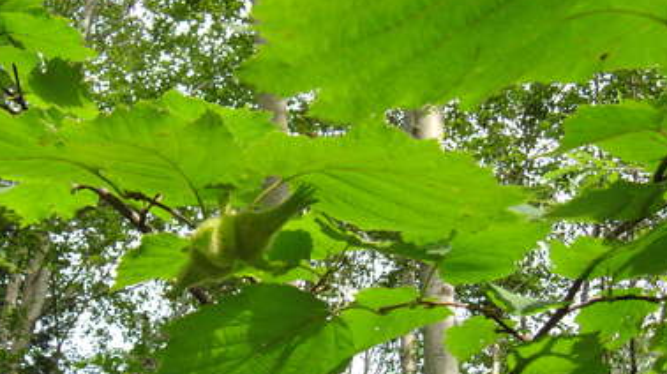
Which of the spot at pixel x=48, y=59 and the fuzzy green nut near x=237, y=240 is the camera farther from?

The spot at pixel x=48, y=59

Which of the large green leaf near x=99, y=147 and the spot at pixel x=352, y=55 is the camera farther from?

The large green leaf near x=99, y=147

what is distance of the spot at pixel x=422, y=228 to the camera
(in cm)

35.4 centimeters

What's the range from the camera to the spot at pixel x=214, y=341? (in cm)

36.1 centimeters

I need the actual distance from the fuzzy green nut near x=237, y=240 to the large green leaf near x=99, y=147, not the on-screen one. (in cm)

5.9 centimeters

